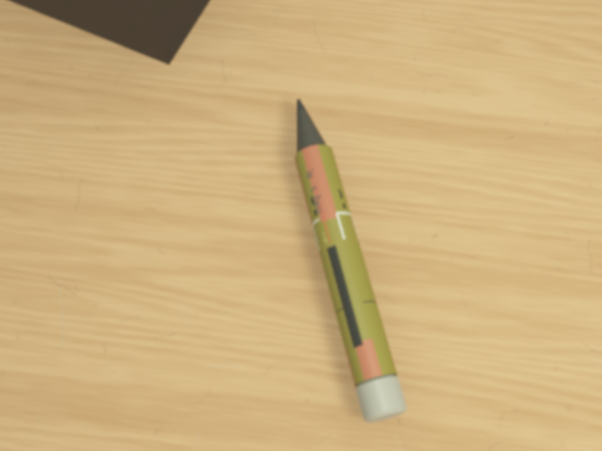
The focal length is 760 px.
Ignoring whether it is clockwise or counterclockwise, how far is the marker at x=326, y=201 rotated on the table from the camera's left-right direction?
approximately 76 degrees

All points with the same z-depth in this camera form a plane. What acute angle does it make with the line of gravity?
approximately 68 degrees

